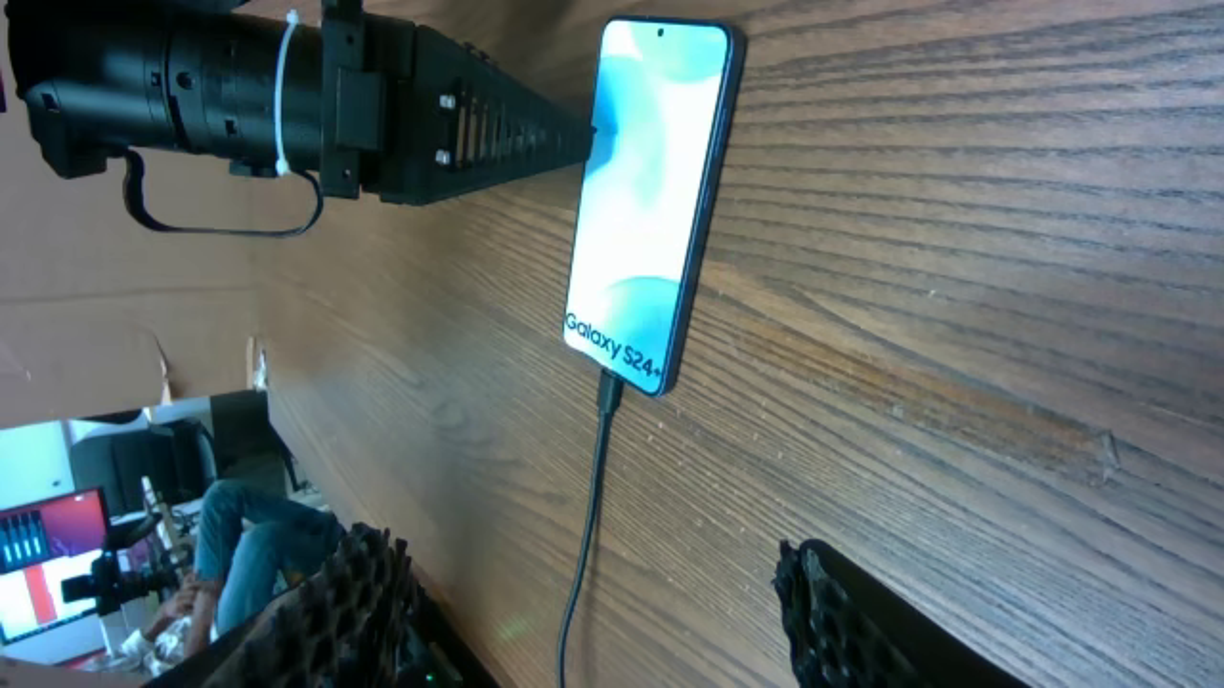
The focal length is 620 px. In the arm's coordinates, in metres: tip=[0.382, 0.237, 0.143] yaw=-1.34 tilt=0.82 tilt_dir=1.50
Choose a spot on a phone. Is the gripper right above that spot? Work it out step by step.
Phone: at (670, 67)
Spot straight below the gripper: (948, 382)
Gap right in the picture: about -0.113 m
Gap up in the picture: about 0.110 m
Picture right, in the arm's axes = (cos(yaw), sin(yaw)) = (cos(-1.34), sin(-1.34)) = (0.229, -0.973)
Picture up, in the arm's axes = (-sin(yaw), cos(yaw)) = (0.973, 0.229)
Move = gap right * picture right + gap up * picture up = -0.113 * (0.229, -0.973) + 0.110 * (0.973, 0.229) = (0.081, 0.135) m
Goal = tip + move = (0.382, 0.237) + (0.081, 0.135) = (0.463, 0.372) m
Distance to move = sqrt(0.081^2 + 0.135^2) = 0.157 m
Lined up (within 0.02 m)? 0.157 >= 0.02, so no
